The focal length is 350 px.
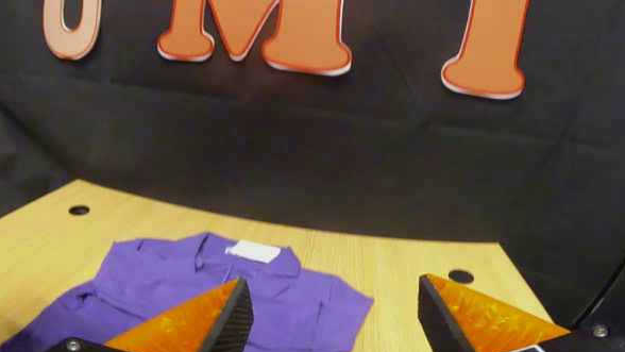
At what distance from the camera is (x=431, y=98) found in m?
0.550

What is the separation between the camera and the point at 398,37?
0.497 m

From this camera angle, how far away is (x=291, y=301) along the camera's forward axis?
50.9 centimetres

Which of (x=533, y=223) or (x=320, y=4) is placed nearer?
(x=320, y=4)

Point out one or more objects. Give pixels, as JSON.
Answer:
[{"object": "table", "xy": [3, 261]}]

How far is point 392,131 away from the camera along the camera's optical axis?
596 millimetres

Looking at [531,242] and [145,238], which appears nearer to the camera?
[145,238]

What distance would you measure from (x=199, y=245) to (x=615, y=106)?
89.6cm

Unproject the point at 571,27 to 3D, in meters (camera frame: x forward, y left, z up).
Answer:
(0.429, -0.473, 0.290)

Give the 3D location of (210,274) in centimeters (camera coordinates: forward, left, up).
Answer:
(54.6, 17.3, -19.5)

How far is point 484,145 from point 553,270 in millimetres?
473

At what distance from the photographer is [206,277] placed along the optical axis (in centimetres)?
52.7

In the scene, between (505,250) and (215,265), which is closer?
(215,265)

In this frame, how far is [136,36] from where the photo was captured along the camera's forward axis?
55.3 cm

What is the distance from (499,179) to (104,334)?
74.2 cm

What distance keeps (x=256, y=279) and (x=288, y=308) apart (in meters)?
0.094

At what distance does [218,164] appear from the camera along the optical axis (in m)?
0.689

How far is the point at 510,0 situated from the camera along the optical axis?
0.427 metres
